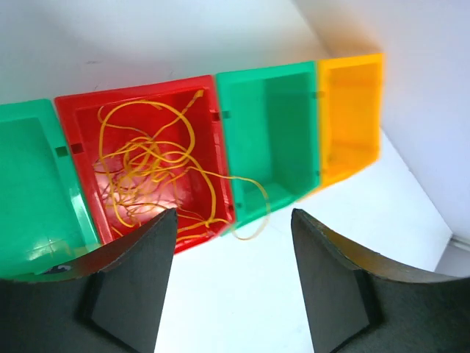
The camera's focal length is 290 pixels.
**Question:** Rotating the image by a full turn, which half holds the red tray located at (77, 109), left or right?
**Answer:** left

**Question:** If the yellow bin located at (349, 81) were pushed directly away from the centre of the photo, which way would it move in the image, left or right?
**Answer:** right

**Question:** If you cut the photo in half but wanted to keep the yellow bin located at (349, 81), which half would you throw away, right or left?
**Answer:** left

